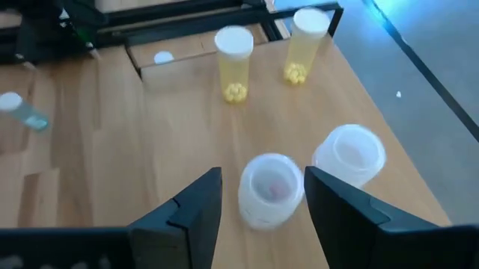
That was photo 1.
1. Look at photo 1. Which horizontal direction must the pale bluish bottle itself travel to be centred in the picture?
right
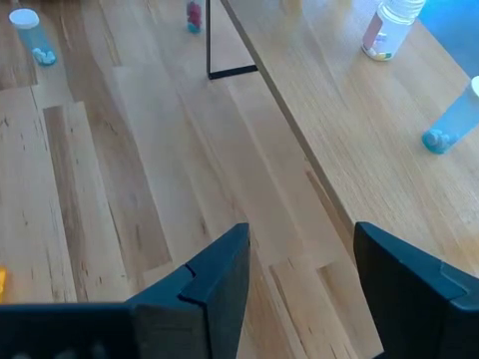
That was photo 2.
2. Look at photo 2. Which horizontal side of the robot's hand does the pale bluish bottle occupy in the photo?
left
